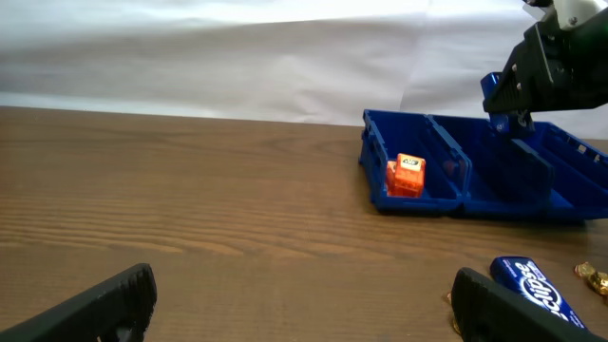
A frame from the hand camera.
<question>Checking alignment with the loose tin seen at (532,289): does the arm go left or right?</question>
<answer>The loose tin seen at (532,289)? right.</answer>
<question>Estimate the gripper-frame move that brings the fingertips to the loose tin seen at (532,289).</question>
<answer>Go 203 millimetres right, 143 millimetres down and 141 millimetres forward.</answer>
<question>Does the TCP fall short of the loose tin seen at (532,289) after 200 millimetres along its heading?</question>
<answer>no</answer>
